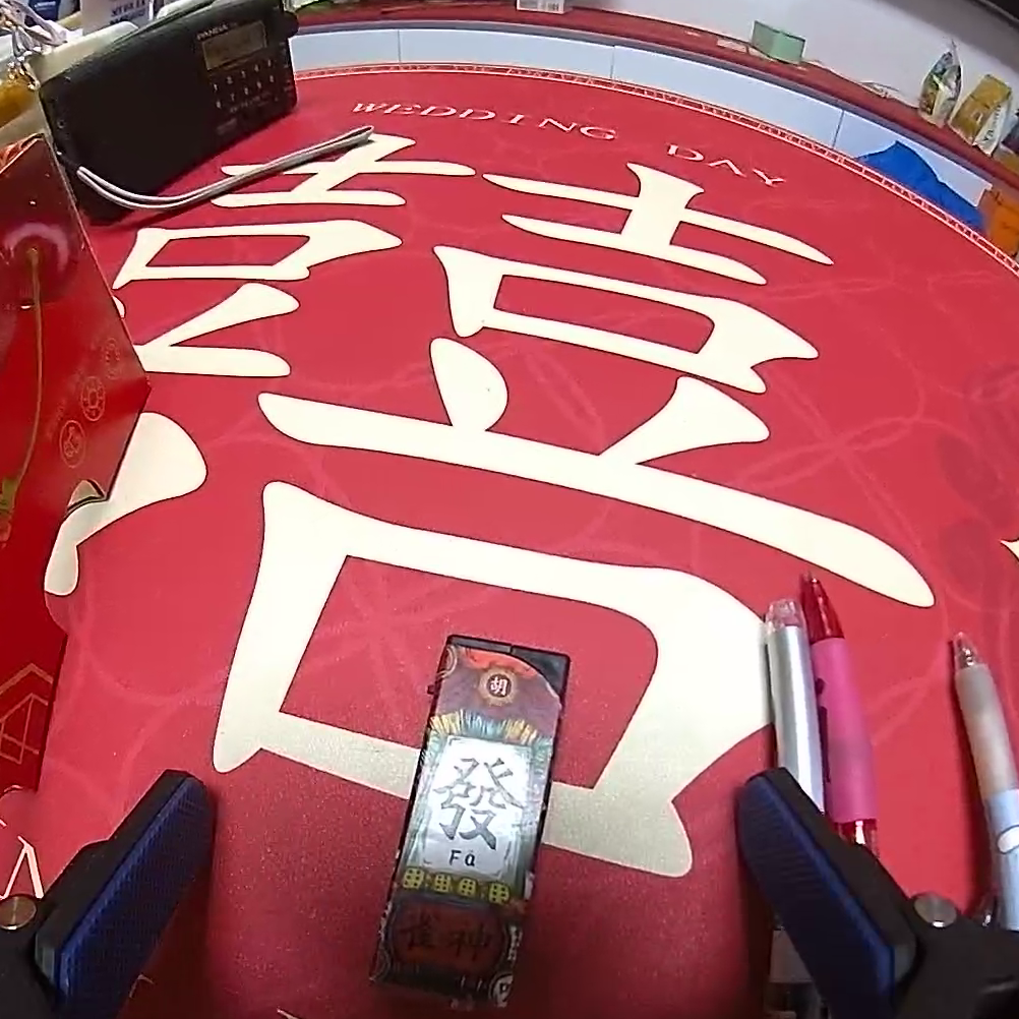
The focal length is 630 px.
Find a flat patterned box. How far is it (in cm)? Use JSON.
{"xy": [474, 822], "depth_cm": 10.2}
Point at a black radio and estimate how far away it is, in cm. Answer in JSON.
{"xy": [174, 100], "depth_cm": 21.1}
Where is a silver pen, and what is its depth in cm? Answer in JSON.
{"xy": [794, 710], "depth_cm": 11.2}
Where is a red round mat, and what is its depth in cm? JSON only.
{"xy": [591, 476], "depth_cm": 14.8}
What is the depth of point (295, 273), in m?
0.192
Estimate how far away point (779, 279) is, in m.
0.195
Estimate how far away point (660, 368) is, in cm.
16.7
